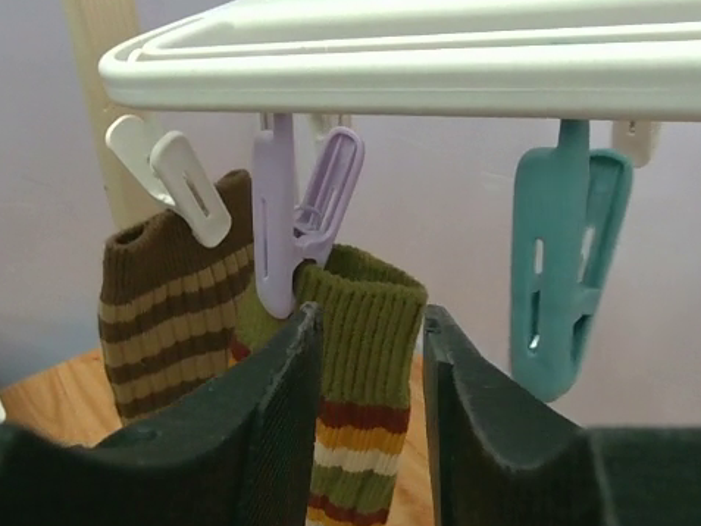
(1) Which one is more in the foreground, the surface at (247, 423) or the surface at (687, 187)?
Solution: The surface at (247, 423).
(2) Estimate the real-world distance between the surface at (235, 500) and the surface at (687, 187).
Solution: About 43.3 cm.
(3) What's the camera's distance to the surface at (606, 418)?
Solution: About 54.4 cm.
